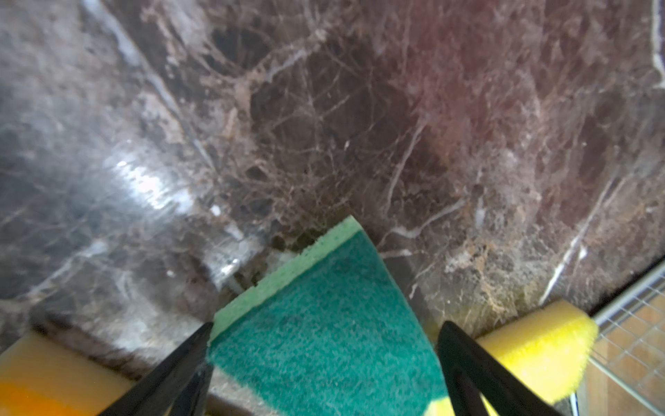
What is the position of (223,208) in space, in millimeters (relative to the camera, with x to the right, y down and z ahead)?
(-38, 2, 86)

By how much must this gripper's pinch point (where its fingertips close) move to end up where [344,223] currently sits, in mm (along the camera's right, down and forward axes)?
(9, -42, 4)

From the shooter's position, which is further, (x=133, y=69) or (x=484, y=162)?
(x=484, y=162)

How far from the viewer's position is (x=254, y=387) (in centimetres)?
9.2

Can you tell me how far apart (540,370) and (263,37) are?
0.227 metres

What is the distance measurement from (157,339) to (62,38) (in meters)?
0.100

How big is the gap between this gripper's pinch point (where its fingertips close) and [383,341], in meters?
0.028

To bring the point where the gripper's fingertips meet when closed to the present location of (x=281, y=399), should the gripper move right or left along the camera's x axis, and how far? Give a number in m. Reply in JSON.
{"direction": "left", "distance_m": 0.018}

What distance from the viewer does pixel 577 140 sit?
119mm

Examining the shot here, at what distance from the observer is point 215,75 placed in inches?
2.85

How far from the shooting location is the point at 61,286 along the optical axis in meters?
0.081

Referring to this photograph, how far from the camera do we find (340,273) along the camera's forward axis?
87 mm

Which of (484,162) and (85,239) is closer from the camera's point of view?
(85,239)

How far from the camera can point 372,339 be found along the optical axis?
9.9cm

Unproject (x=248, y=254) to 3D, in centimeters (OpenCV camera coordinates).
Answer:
(-3.1, 2.0, 9.4)

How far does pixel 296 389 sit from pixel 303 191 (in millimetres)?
77

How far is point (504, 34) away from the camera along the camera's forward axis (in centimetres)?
9.1

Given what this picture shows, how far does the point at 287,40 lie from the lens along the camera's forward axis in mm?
74

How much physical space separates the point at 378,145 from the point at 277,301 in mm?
67

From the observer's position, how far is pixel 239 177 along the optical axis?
3.31 inches

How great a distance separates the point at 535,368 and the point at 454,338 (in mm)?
118

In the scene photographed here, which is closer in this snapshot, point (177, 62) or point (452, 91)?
point (177, 62)

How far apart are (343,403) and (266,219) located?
87mm

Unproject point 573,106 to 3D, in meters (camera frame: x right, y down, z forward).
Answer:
(0.119, -0.042, 0.112)

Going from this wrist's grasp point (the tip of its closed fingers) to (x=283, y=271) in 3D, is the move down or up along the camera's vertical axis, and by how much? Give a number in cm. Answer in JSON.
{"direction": "up", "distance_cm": 2.4}
